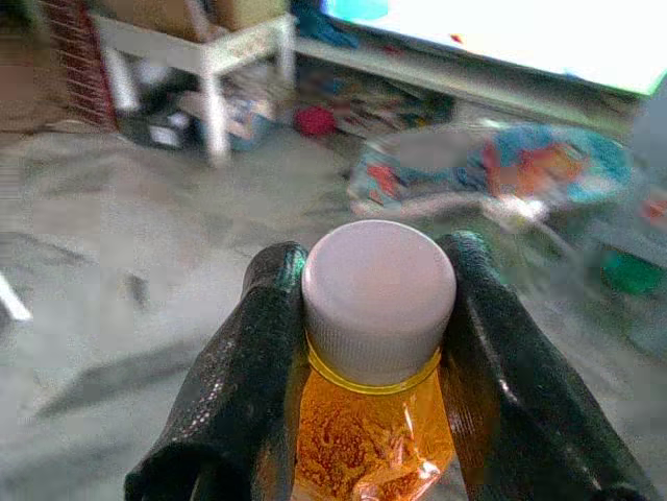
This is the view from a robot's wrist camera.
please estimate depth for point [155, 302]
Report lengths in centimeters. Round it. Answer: Depth: 100 centimeters.
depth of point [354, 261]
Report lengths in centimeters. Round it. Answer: 8 centimeters or so.
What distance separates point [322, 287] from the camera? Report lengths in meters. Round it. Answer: The depth is 0.07 meters.
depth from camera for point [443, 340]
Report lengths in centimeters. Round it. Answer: 8 centimeters from the camera.
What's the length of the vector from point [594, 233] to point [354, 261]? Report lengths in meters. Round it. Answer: Approximately 1.01 meters.
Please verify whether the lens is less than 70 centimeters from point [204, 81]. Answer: nope
